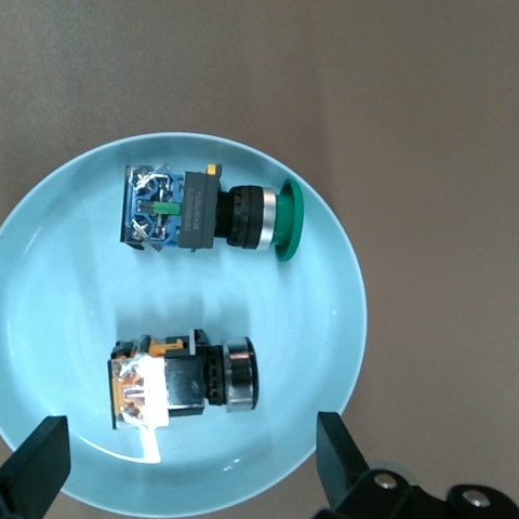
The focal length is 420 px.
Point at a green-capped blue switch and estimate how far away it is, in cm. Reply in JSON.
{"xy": [208, 209], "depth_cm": 18.1}
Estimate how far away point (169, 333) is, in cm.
21.2
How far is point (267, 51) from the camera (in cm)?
20.5
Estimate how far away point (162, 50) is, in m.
0.197
